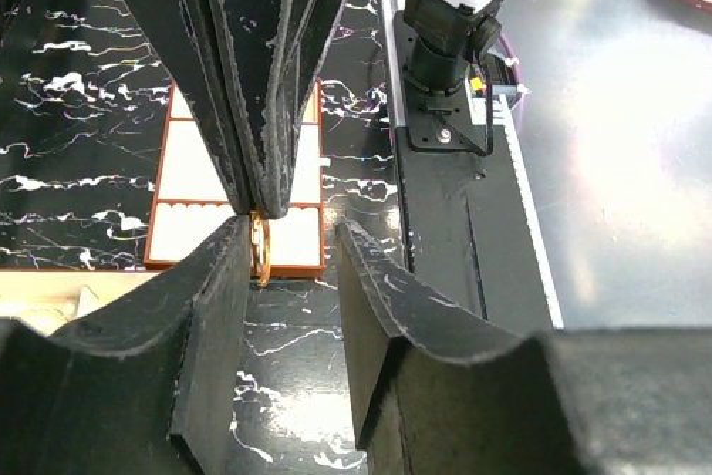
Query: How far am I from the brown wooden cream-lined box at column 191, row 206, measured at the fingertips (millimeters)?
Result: About 368 millimeters from the brown wooden cream-lined box at column 191, row 206.
